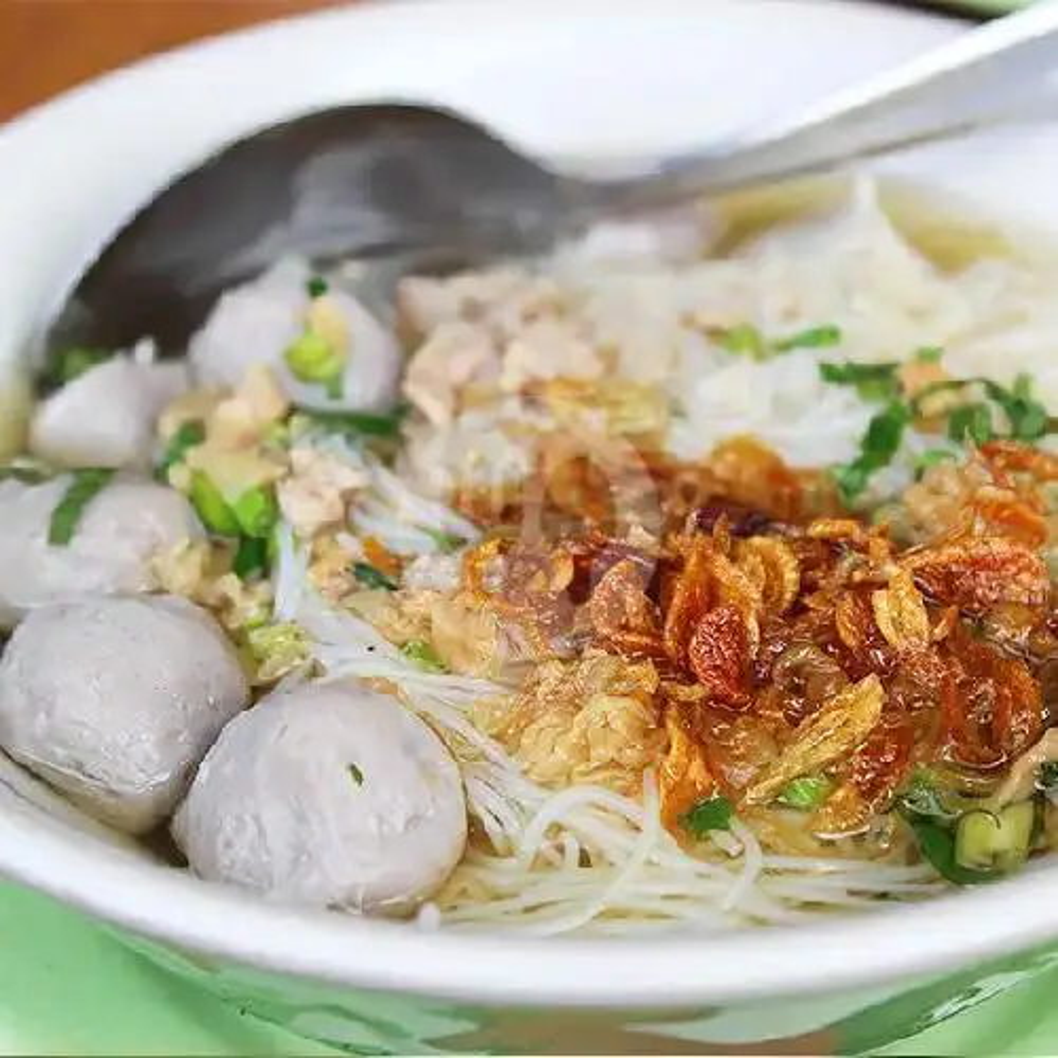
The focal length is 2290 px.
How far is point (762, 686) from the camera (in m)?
0.248
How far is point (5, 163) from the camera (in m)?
0.298
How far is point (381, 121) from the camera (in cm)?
31.7
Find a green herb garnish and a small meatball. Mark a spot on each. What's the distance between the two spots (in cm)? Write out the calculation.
Green herb garnish: pixel (965, 832), depth: about 23.6 cm
Small meatball: pixel (326, 803), depth: about 22.6 cm
Difference across the image: about 6.5 cm
Depth difference = 23.6 - 22.6 = 1.0 cm
Distance = sqrt(difference across the image^2 + depth difference^2) = sqrt(6.5^2 + 1.0^2) = 6.6 cm
